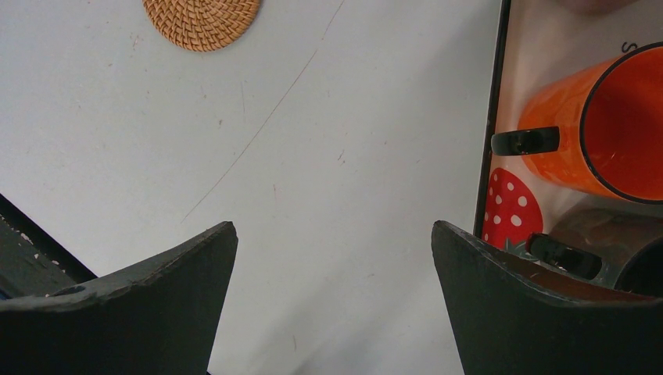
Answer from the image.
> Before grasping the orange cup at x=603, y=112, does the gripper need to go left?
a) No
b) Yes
a) No
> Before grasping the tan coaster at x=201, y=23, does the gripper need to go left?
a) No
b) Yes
b) Yes
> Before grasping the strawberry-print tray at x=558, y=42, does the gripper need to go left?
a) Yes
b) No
b) No
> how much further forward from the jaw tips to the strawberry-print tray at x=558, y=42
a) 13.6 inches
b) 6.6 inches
b) 6.6 inches
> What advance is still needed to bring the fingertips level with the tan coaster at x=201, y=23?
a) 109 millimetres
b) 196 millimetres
b) 196 millimetres
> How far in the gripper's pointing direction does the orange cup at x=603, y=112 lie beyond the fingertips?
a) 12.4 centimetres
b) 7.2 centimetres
a) 12.4 centimetres
